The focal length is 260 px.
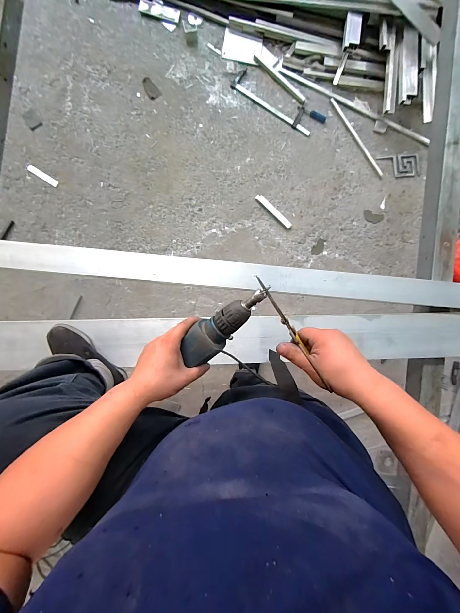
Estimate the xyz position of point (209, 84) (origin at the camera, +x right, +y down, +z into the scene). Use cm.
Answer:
(-11.0, -117.5, 138.2)

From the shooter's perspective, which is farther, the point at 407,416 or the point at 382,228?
the point at 382,228

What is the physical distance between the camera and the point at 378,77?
4.877 ft

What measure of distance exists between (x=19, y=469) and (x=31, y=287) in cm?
118.3

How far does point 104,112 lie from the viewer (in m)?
1.325

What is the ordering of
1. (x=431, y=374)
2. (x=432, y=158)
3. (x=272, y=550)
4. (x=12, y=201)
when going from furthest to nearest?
(x=12, y=201)
(x=432, y=158)
(x=431, y=374)
(x=272, y=550)

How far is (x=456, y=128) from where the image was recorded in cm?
97.9

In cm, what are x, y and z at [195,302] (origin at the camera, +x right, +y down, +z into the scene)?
(-17.1, -2.2, 130.1)

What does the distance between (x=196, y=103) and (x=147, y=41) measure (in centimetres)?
42.4

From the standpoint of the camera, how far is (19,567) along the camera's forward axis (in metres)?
0.262

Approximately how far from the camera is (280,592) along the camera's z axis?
0.157m

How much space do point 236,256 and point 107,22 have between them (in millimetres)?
1414

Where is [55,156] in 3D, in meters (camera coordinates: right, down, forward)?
(-0.856, -0.737, 1.284)

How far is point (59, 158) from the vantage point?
128.5 centimetres

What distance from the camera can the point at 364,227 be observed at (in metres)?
1.386

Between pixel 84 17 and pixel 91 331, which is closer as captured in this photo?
pixel 91 331

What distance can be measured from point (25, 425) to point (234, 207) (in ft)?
4.025

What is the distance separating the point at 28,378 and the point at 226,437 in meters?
0.449

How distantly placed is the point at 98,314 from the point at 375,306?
1.381 meters

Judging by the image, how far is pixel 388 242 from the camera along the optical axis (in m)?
1.394

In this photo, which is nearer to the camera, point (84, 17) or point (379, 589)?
point (379, 589)

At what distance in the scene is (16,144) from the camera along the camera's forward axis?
4.193 ft

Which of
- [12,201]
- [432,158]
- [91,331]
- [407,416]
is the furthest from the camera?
[12,201]
